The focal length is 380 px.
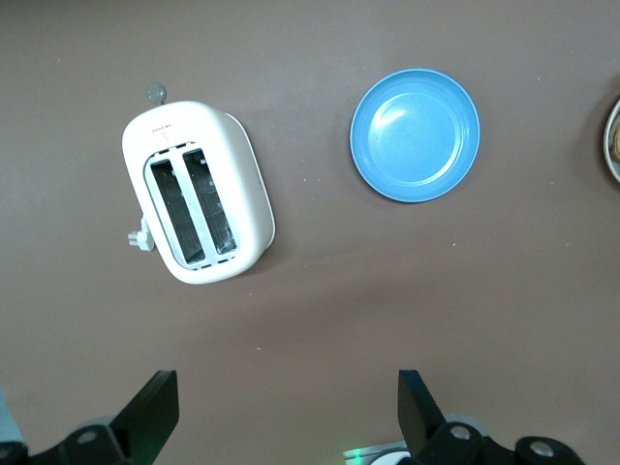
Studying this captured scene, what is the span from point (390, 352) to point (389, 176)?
0.31 metres

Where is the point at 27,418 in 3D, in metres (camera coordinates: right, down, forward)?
(-0.528, 0.337, 0.690)

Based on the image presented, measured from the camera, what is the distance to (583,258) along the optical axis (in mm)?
628

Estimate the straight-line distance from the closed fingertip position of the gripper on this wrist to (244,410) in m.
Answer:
0.59

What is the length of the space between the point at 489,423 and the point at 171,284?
0.63 metres

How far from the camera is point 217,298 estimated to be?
644mm

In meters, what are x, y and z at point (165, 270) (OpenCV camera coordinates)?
(-0.251, 0.058, 0.636)

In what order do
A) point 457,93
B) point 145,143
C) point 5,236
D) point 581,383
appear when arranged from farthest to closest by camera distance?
point 581,383, point 5,236, point 457,93, point 145,143

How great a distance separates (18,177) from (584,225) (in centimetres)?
93.6

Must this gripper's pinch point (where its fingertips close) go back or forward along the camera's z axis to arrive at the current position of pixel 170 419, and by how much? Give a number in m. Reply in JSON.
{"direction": "back", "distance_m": 0.021}

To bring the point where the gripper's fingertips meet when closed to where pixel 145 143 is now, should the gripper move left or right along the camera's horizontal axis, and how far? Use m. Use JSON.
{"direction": "left", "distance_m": 0.186}

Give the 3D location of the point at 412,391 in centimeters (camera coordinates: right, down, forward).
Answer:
(3.4, 5.4, 12.9)

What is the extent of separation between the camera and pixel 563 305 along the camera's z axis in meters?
0.64

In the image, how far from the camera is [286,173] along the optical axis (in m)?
0.60

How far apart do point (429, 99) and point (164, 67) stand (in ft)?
1.35

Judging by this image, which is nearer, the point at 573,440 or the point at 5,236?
the point at 5,236

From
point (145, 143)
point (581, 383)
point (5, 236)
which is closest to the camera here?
point (145, 143)

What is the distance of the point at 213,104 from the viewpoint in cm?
58.6

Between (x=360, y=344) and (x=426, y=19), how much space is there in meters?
0.53

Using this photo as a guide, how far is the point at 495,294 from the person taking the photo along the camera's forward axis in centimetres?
64.1

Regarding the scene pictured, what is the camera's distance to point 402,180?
599 mm

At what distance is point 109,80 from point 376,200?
1.506 ft

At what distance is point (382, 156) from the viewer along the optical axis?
591mm

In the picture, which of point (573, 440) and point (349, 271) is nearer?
point (349, 271)

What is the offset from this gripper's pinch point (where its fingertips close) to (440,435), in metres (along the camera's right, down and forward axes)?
(0.046, -0.007, -0.060)

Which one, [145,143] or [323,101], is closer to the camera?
[145,143]

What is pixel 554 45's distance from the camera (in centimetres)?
56.7
